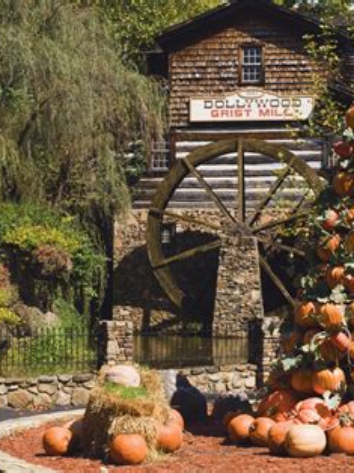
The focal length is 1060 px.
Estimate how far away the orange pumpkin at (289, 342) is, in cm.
1139.8
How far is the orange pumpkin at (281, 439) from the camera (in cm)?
1050.8
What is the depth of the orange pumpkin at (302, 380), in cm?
1106.2
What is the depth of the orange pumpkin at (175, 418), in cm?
1130.9
